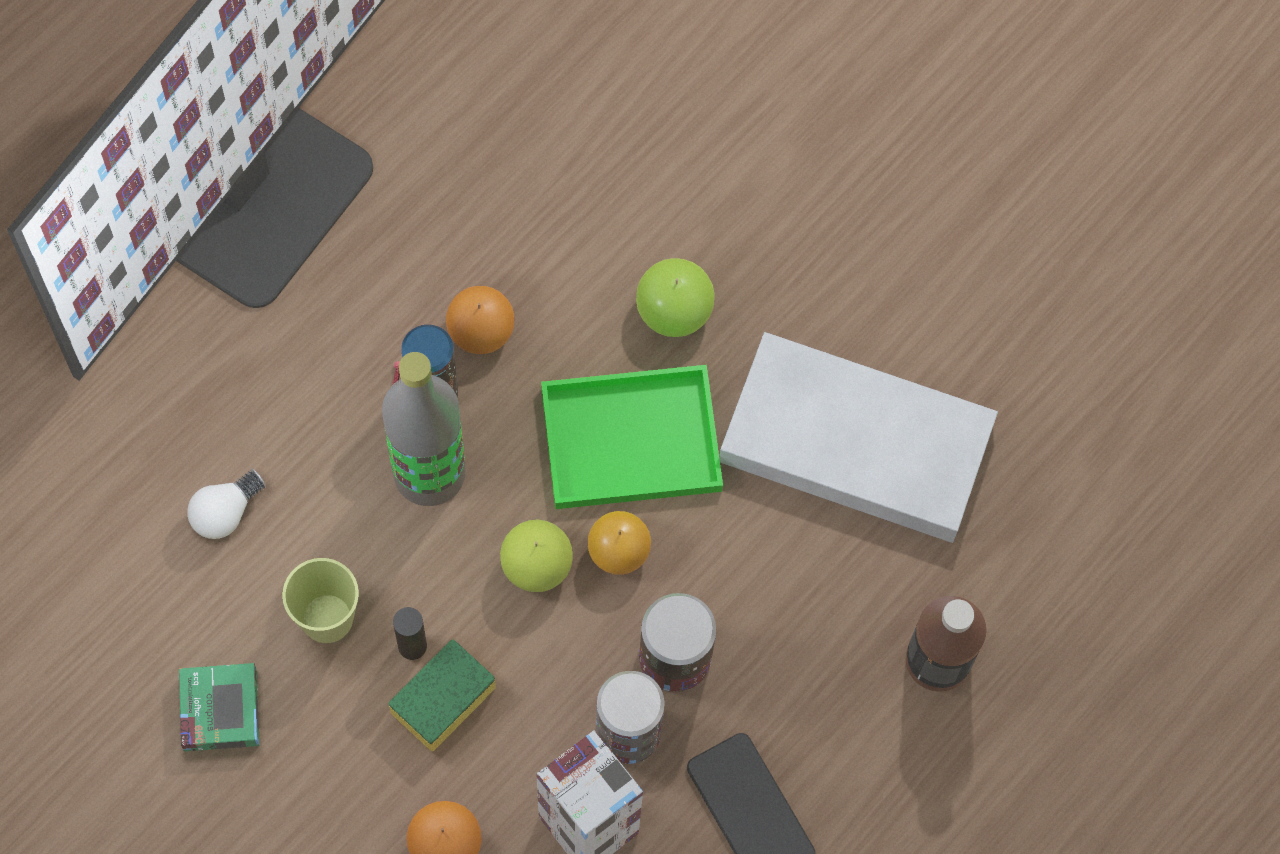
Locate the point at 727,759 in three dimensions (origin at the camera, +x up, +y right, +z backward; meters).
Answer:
(-0.336, 0.088, -2.882)

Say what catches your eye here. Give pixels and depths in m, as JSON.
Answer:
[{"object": "monitor", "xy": [198, 171], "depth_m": 2.880}]

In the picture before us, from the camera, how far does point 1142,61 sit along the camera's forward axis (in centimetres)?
317.6

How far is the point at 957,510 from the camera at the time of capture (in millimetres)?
2947

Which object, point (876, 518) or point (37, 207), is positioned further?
point (876, 518)

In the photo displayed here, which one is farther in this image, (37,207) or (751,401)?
(751,401)

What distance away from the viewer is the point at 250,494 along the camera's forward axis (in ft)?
9.666

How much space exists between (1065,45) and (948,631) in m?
0.756

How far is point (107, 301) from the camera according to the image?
2.861 meters

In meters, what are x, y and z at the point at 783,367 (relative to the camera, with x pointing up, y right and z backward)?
(0.062, 0.151, -2.997)

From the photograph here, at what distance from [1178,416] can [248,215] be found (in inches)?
40.05

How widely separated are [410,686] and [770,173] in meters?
0.700

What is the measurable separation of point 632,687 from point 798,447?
1.116 feet

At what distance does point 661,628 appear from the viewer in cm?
282.2

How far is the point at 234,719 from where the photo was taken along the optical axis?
2866 mm

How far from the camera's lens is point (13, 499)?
2.969m

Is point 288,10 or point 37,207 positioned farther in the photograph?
point 288,10

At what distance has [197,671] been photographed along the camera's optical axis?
2.883 metres
